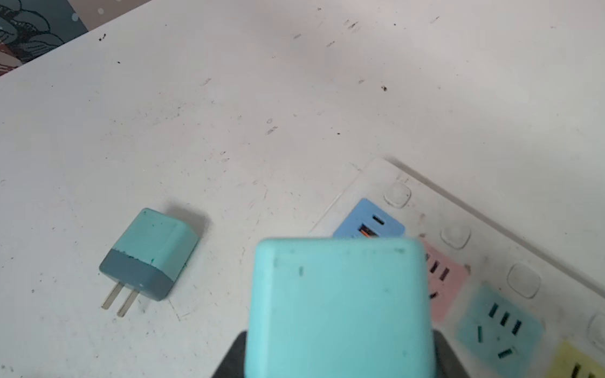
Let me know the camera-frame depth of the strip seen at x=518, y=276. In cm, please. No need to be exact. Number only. 20
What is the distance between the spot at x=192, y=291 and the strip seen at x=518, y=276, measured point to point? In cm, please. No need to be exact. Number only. 20
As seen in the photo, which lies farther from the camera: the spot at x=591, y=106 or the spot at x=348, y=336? spot at x=591, y=106
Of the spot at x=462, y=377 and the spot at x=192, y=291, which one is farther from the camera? spot at x=192, y=291
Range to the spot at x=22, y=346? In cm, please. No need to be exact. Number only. 27
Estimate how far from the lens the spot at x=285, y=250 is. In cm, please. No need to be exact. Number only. 8
